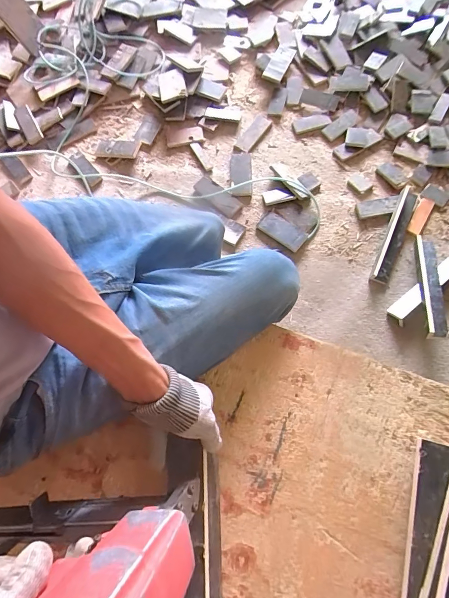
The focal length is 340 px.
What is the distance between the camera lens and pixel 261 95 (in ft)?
5.10

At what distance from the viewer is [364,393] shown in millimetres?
489

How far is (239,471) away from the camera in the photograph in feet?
1.52

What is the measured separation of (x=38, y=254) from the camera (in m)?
0.30

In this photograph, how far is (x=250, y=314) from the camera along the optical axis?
0.47 meters

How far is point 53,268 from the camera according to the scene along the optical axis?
307 millimetres

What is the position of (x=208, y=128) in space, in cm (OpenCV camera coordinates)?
(-6.7, -73.5, 147.2)

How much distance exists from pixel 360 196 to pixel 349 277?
356 millimetres

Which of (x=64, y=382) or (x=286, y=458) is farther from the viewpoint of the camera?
(x=286, y=458)

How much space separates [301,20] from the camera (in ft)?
6.02

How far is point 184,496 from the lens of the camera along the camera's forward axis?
349 millimetres

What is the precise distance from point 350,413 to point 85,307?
0.38m

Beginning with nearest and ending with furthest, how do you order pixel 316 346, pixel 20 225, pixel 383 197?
pixel 20 225, pixel 316 346, pixel 383 197

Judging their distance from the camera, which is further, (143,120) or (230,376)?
(143,120)

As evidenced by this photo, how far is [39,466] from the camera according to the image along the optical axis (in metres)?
0.48

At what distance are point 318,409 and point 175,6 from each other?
6.951 ft

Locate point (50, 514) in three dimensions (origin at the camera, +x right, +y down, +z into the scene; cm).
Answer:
(-19.2, 23.8, 37.7)

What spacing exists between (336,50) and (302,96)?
1.039 ft

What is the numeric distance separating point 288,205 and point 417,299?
57.7 cm

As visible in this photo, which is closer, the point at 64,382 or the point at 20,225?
the point at 20,225

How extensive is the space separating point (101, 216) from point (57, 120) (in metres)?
1.39

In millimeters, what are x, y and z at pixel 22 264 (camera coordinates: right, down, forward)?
(-174, -30, 294)

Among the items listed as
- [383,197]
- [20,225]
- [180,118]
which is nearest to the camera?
[20,225]
